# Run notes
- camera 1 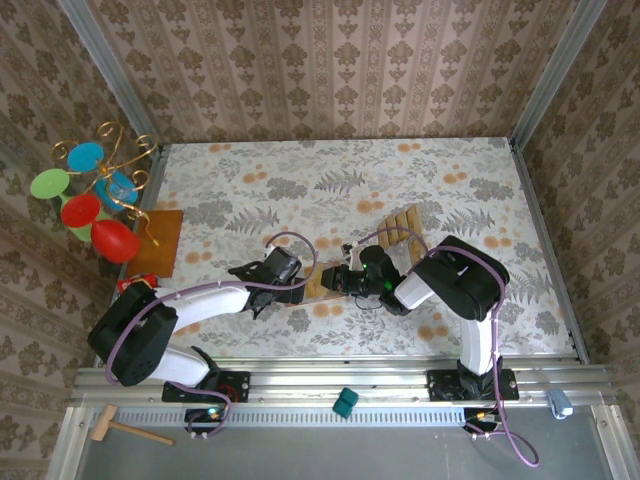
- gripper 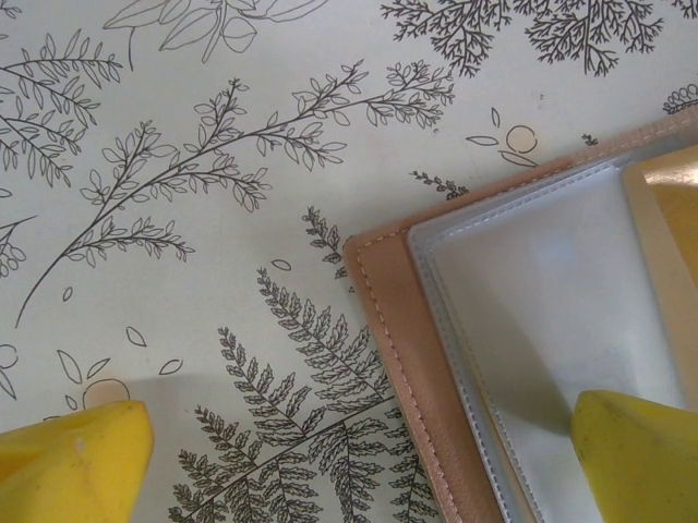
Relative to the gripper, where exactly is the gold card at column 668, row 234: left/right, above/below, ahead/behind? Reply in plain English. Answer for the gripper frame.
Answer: It's 74 mm to the right, 34 mm up and 25 mm forward.
